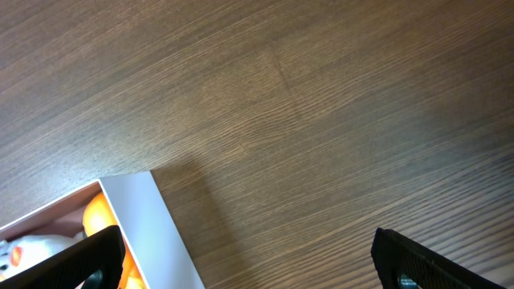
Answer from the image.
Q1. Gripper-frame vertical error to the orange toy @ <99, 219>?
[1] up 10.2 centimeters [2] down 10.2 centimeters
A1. [2] down 10.2 centimeters

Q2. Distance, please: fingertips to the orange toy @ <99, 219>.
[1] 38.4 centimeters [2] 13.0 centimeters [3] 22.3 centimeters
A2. [3] 22.3 centimeters

